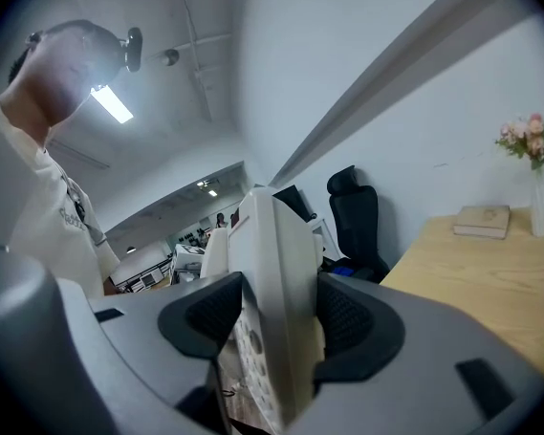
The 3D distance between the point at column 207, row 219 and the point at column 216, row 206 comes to 0.67 metres.
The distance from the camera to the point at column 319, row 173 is 1.32 metres.
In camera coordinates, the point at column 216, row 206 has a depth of 5.73 metres.
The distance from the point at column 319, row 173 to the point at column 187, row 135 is 2.94 metres.
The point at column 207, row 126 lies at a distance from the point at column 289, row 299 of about 3.58 metres.
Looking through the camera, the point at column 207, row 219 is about 5.76 metres away.
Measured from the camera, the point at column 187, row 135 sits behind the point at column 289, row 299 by 2.52 metres.
